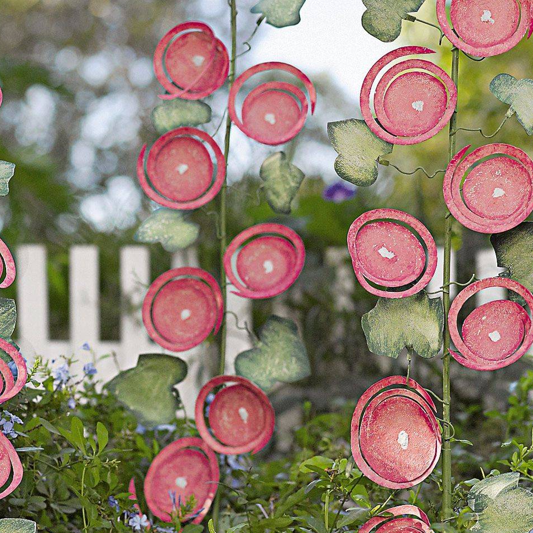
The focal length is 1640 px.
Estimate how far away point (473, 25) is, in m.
1.925
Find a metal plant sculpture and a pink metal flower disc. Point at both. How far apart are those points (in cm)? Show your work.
Metal plant sculpture: pixel (412, 249), depth ≈ 193.1 cm
Pink metal flower disc: pixel (395, 433), depth ≈ 189.0 cm
Difference across the image ≈ 21.4 cm
Depth difference = 193.1 - 189.0 = 4.1 cm
Distance = √(difference across the image² + depth difference²) = √(21.4² + 4.1²) = 21.8 cm
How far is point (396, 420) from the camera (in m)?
1.894
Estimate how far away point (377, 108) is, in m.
1.945
